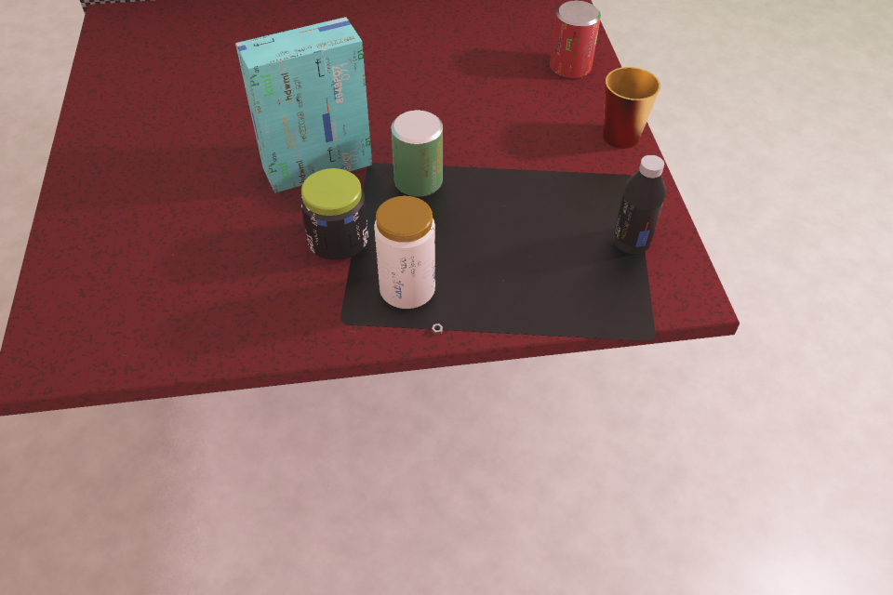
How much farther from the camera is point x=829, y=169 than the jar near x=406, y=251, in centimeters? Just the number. 149
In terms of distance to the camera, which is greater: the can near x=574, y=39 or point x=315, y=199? can near x=574, y=39
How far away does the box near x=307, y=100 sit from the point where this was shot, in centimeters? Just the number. 113
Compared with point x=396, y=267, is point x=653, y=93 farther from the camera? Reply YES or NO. YES.
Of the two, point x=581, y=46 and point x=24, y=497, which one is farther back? point x=24, y=497
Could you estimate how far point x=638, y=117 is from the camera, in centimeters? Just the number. 125
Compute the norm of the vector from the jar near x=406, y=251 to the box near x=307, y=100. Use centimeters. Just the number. 29
